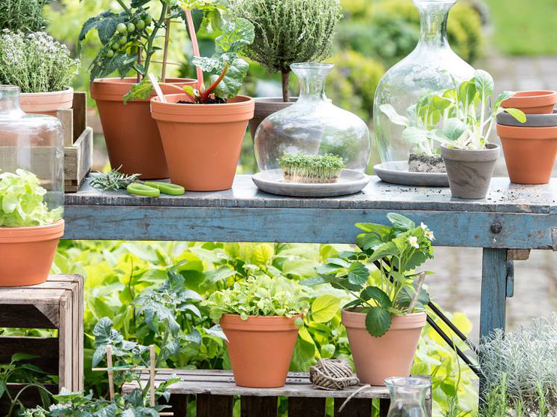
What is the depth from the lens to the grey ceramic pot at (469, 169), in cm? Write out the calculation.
Edges: (441, 156), (498, 156)
Real span across the line of sight ≈ 13.2 cm
Span in the image = 498 - 441 = 57 px
Focal length ≈ 2540 px
Depth = focal length × real span / span in the image = 2540 × 13.2 / 57 = 588.2 cm
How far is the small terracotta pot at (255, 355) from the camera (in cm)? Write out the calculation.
Edges: (220, 327), (299, 327)
Real span across the line of sight ≈ 18.3 cm
Span in the image = 299 - 220 = 79 px
Depth = focal length × real span / span in the image = 2540 × 18.3 / 79 = 588.4 cm
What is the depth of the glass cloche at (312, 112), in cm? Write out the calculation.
Edges: (254, 137), (370, 137)
Real span across the line of sight ≈ 28.0 cm
Span in the image = 370 - 254 = 116 px
Depth = focal length × real span / span in the image = 2540 × 28.0 / 116 = 613.1 cm
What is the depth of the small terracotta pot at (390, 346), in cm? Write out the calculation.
Edges: (342, 322), (425, 322)
Real span across the line of sight ≈ 19.5 cm
Span in the image = 425 - 342 = 83 px
Depth = focal length × real span / span in the image = 2540 × 19.5 / 83 = 596.7 cm
